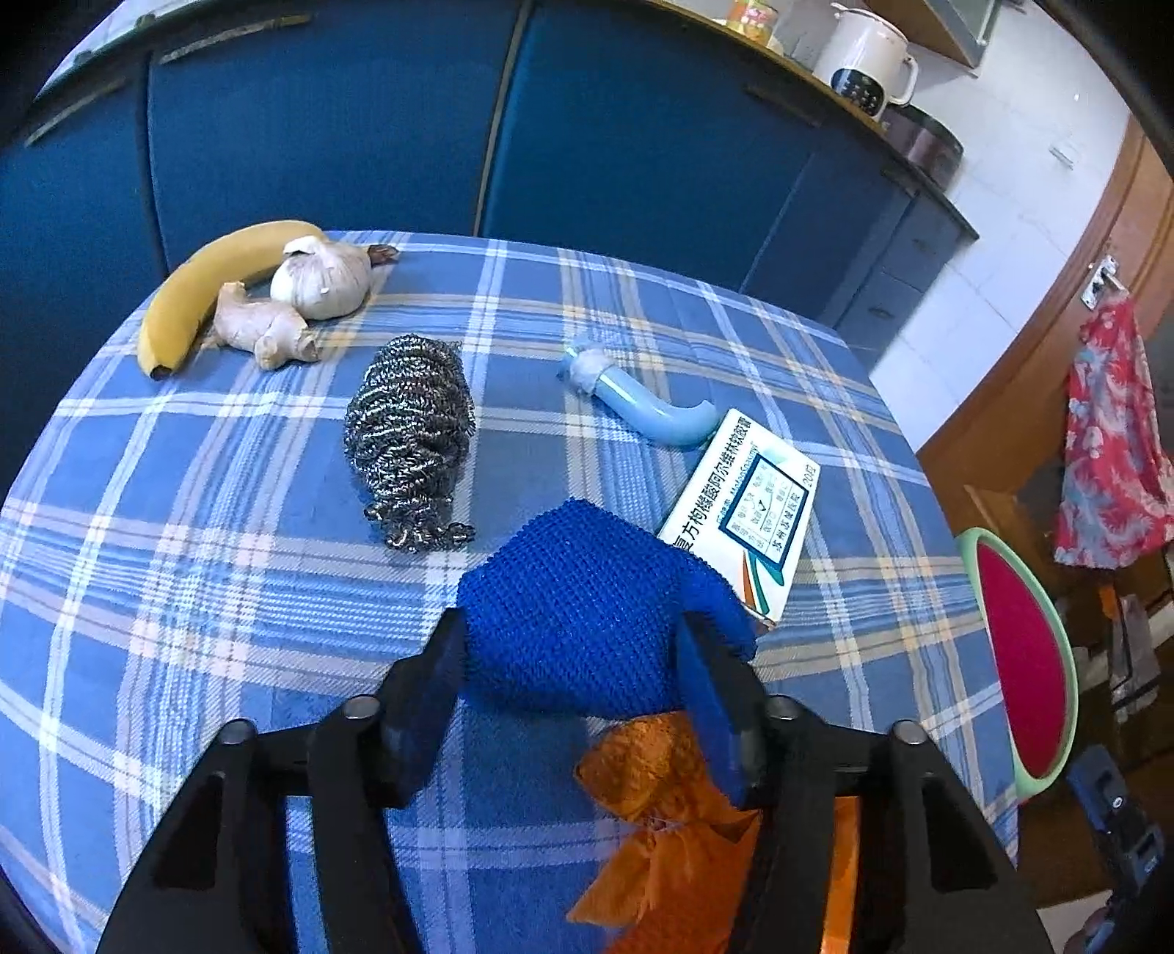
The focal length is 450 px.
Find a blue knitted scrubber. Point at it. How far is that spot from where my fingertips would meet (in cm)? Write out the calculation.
Where the fingertips would meet: at (575, 618), depth ≈ 13.1 cm
Blue knitted scrubber: at (588, 617), depth ≈ 10.6 cm
Ahead = object depth − fingertip depth = 10.6 − 13.1 = -2.5 cm
Right of the fingertips ≈ 0.3 cm
Down from the fingertips ≈ -0.7 cm
Distance = √(ahead² + right² + down²) = √((-2.5)² + 0.3² + (-0.7)²) = 2.6 cm
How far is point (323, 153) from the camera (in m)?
0.296
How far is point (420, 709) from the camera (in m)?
0.075
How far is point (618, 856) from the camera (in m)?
0.095
